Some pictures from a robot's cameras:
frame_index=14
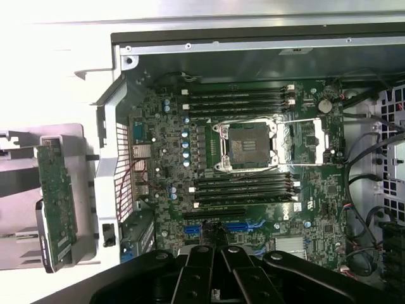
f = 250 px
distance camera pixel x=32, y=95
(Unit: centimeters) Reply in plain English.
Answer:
The image puts pixel x=32, y=95 at a depth of 36.8 centimetres.
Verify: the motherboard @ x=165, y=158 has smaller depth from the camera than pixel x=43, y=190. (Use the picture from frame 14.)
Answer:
no
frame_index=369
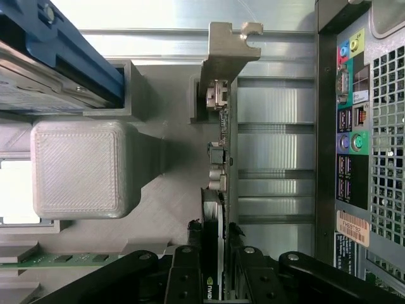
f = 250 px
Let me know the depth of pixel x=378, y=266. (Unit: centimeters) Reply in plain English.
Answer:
Along the camera's viewing axis, pixel x=378, y=266 is 17.9 centimetres out.
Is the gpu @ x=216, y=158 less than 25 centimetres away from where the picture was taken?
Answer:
yes
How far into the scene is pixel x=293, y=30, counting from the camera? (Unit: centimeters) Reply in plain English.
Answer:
The distance from the camera to pixel x=293, y=30 is 21.3 centimetres.
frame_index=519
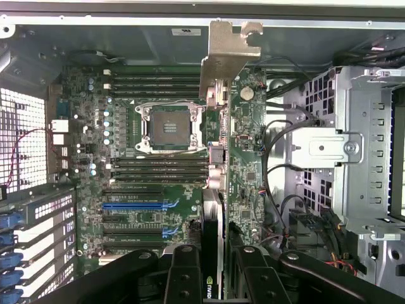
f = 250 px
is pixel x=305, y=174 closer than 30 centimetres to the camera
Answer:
no
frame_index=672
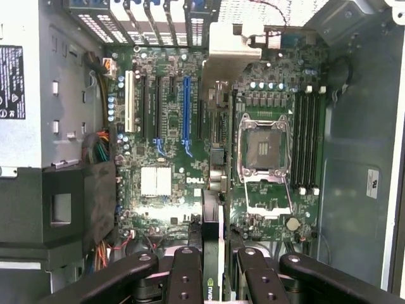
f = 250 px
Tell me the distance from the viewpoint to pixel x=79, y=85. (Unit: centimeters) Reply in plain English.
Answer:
Pixel x=79, y=85 is at a depth of 29.6 centimetres.
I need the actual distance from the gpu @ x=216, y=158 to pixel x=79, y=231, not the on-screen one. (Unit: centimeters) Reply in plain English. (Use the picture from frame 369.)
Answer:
Between the gpu @ x=216, y=158 and pixel x=79, y=231, the distance is 14.4 centimetres.
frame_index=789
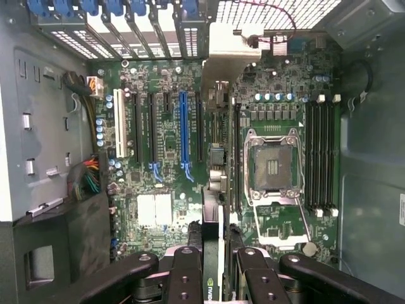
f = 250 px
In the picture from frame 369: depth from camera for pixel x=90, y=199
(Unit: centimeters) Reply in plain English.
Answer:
The estimated depth of pixel x=90, y=199 from the camera is 6.9 centimetres.
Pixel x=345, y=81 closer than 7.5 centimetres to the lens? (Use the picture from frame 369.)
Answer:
no
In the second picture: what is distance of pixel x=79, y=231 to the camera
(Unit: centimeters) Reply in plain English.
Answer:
The distance from the camera to pixel x=79, y=231 comes out to 20.8 centimetres.
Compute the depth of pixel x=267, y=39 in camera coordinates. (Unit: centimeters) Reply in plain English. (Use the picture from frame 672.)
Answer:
Pixel x=267, y=39 is at a depth of 33.1 centimetres.
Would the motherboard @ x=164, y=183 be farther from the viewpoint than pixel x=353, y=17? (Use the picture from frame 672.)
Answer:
yes
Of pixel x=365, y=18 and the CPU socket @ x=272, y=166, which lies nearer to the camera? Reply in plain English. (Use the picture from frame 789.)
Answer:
In the comparison between pixel x=365, y=18 and the CPU socket @ x=272, y=166, the closer to the camera is pixel x=365, y=18.
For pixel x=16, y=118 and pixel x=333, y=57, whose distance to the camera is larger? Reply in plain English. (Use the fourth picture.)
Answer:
Checking pixel x=16, y=118 against pixel x=333, y=57, the farther from the camera turns out to be pixel x=333, y=57.
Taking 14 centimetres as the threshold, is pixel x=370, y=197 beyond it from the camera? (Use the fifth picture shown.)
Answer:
yes
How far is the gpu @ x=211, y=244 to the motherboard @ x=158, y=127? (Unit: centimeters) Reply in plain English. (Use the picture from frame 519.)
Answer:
A straight line from the gpu @ x=211, y=244 to the motherboard @ x=158, y=127 would be 26.4 centimetres long.
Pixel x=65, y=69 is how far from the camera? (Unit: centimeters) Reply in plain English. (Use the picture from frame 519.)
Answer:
The scene depth at pixel x=65, y=69 is 36.4 centimetres.
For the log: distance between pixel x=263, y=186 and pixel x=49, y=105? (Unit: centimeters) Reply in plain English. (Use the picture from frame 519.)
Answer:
The distance of pixel x=263, y=186 from pixel x=49, y=105 is about 32.6 centimetres.
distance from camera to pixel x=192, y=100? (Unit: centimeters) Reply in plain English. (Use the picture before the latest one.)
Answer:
The distance from the camera to pixel x=192, y=100 is 36.4 centimetres.
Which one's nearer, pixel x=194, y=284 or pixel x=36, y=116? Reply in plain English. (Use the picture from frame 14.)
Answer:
The nearer to the camera, of pixel x=194, y=284 and pixel x=36, y=116, is pixel x=194, y=284.
